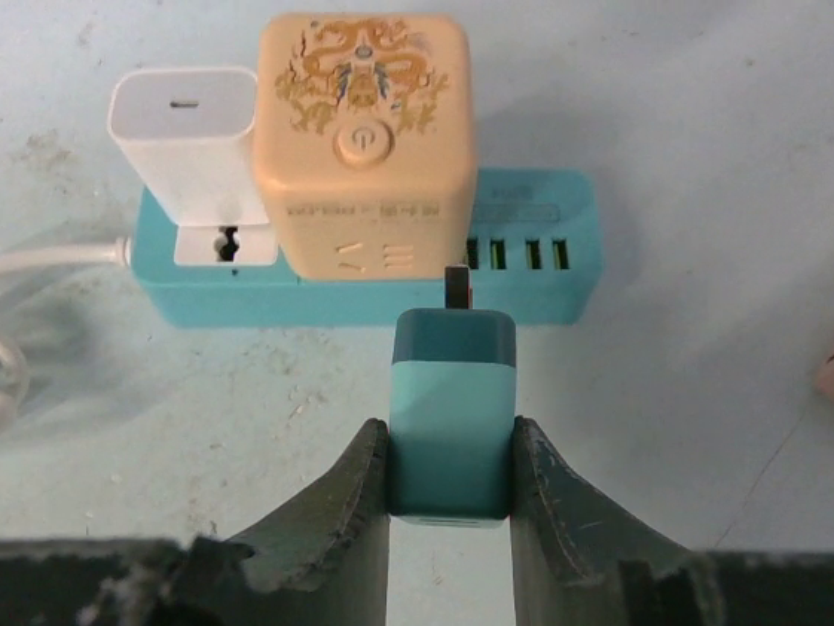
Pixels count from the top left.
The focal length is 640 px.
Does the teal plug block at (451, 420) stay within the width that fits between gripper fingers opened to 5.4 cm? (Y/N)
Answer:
Y
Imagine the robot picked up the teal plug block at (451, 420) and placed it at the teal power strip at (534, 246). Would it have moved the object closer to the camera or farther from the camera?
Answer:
farther
